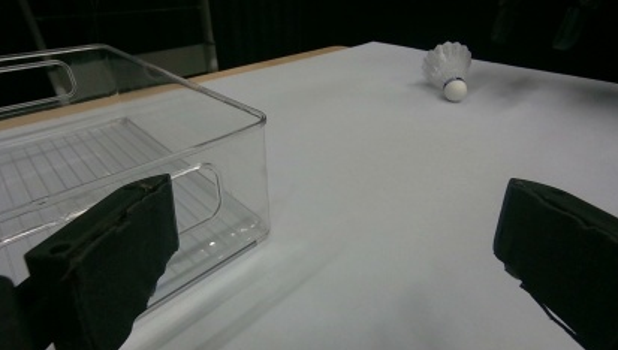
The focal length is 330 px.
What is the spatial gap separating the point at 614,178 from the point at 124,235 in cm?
35.3

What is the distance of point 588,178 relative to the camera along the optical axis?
0.877 ft

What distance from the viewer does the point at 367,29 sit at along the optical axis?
885mm

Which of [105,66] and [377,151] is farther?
[105,66]

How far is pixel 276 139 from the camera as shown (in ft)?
1.022

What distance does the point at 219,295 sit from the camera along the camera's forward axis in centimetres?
16.6

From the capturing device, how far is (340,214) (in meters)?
0.222

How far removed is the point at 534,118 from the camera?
1.213ft

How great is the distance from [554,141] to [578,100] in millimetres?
158

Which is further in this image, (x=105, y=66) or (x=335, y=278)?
(x=105, y=66)

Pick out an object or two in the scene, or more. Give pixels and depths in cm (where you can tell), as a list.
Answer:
- shuttlecock (448,68): 41.7 cm
- clear plastic bin (138,169)

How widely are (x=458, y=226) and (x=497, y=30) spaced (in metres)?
0.341

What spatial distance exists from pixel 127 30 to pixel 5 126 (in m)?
1.390

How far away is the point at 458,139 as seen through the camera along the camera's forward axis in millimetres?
320

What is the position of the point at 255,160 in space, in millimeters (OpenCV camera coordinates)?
(-27, -7, 165)

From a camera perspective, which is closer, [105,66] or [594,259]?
[594,259]

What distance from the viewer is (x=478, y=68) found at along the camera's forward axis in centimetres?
54.1

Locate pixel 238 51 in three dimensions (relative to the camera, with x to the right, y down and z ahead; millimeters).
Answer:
(-339, -595, 1561)
